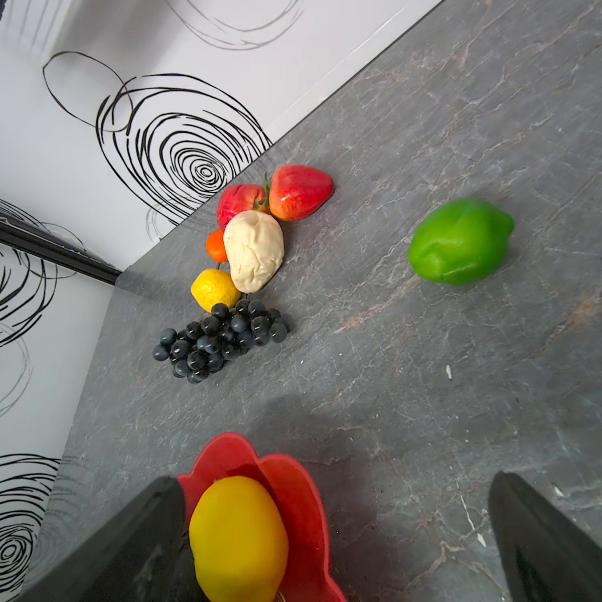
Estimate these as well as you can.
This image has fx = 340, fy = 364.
A guess about which side of the dark green-capped fruit at pixel (458,247) the yellow lemon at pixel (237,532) is on turned out correct. Which side was guessed, right or left? -> Left
Scanning sideways across the image, starting from which edge, right or left, would the dark green-capped fruit at pixel (458,247) turn up later? -> Left
